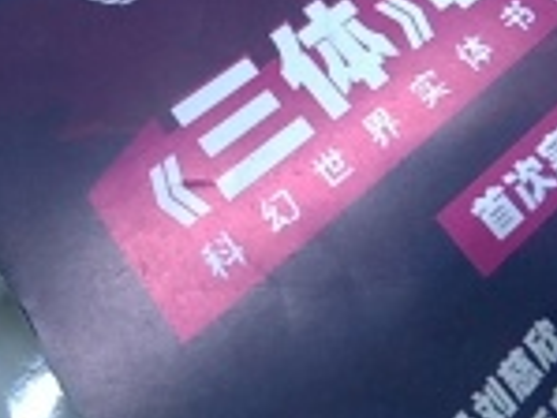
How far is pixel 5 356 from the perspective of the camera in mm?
103

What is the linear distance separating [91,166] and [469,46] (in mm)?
57

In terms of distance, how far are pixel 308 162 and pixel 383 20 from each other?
2.7cm

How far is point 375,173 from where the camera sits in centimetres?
11.1

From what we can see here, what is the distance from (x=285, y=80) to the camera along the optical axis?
0.378 feet

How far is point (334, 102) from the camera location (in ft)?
0.376

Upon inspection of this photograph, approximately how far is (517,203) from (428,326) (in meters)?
0.022

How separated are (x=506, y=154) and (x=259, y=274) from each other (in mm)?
38

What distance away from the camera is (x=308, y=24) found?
12.0 cm

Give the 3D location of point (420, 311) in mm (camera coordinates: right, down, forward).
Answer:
(17, 13, 104)

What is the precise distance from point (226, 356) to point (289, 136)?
0.104ft

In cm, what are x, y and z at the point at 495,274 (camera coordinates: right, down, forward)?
(2.7, 0.8, 10.7)

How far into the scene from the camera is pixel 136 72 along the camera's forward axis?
11.3 cm

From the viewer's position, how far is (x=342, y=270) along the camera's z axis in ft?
0.343

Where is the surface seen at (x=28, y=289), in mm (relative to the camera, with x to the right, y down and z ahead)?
(-31, 10, 98)

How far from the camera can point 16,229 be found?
0.101 metres

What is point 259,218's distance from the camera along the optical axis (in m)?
0.106

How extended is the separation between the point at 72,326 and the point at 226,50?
0.149ft
